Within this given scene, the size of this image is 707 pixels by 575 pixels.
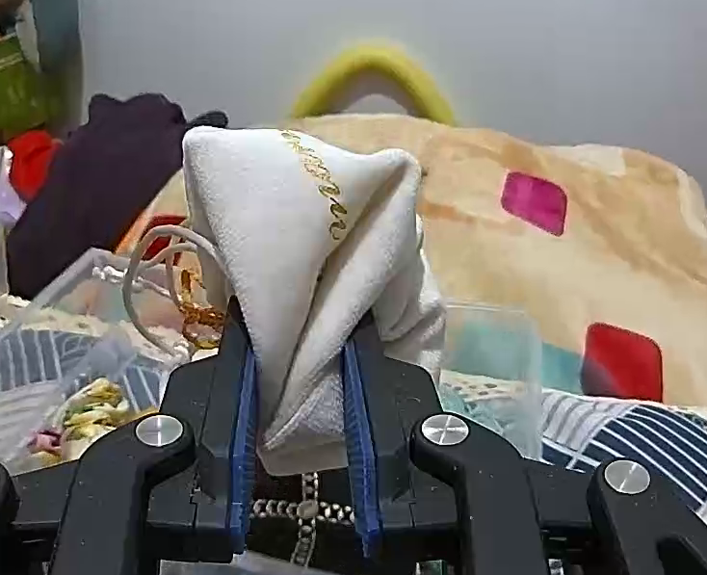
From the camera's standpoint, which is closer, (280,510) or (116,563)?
(116,563)

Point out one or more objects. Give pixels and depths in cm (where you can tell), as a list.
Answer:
- white drawstring pouch (309, 228): 10.5 cm
- beige blanket (579, 209): 69.8 cm
- clear plastic bin (20, 392)

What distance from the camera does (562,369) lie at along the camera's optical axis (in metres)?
0.52

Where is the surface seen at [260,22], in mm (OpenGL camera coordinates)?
(-237, 686, -1432)

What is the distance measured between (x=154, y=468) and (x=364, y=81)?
4.845 ft

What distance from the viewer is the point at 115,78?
161.3 cm

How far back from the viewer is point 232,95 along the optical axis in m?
1.57

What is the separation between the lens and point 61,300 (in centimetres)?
30.0

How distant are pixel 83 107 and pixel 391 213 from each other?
1865 millimetres

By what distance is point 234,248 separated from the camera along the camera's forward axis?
10.4cm

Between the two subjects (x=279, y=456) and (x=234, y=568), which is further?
(x=234, y=568)

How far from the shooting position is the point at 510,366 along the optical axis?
0.29 metres

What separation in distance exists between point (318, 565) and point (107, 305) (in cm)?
21.0

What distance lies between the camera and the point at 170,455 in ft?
0.24

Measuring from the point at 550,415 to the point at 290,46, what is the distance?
53.86 inches

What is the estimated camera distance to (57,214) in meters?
0.71

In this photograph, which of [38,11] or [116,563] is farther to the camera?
[38,11]

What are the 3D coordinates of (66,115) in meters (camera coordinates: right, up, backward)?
(-0.890, 0.514, -1.645)
